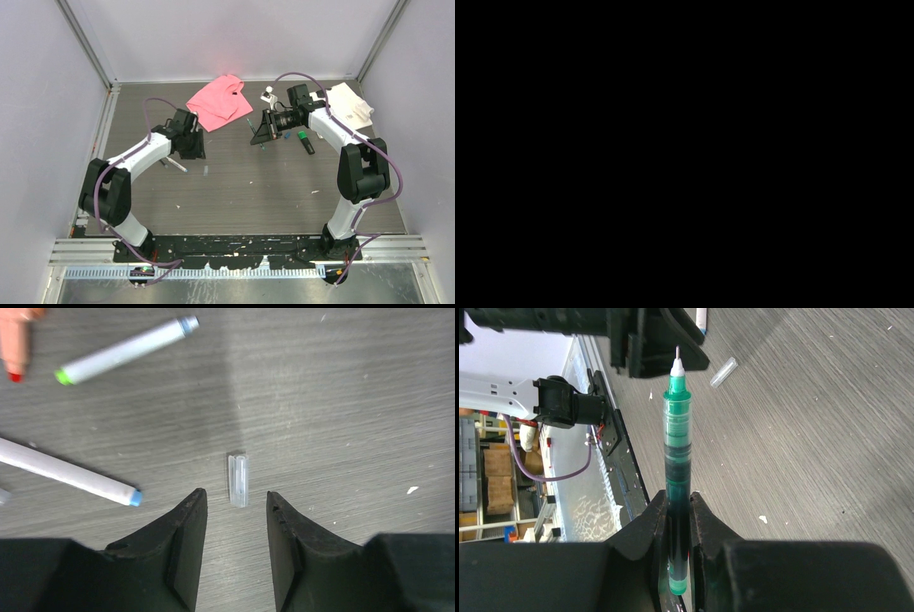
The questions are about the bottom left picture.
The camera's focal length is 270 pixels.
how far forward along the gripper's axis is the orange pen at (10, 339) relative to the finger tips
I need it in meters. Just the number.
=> 0.047
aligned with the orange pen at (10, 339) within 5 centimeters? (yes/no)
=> No.
